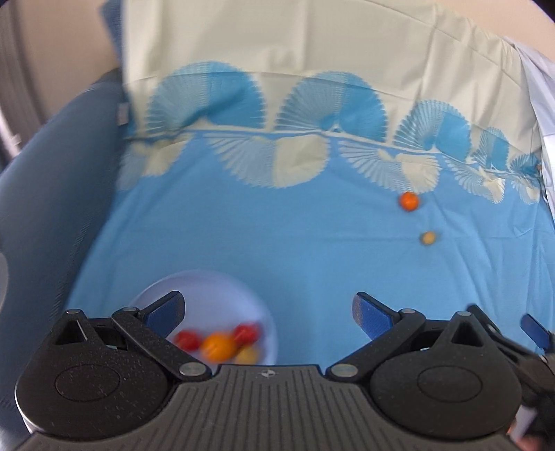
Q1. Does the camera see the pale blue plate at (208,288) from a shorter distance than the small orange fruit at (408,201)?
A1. Yes

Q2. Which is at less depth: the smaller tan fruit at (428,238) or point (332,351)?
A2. Point (332,351)

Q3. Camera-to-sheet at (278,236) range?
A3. 403 millimetres

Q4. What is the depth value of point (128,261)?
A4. 351 millimetres

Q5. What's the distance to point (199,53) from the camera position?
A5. 415 millimetres

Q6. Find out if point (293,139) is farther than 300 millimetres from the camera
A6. Yes

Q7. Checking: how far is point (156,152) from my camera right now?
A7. 484 millimetres

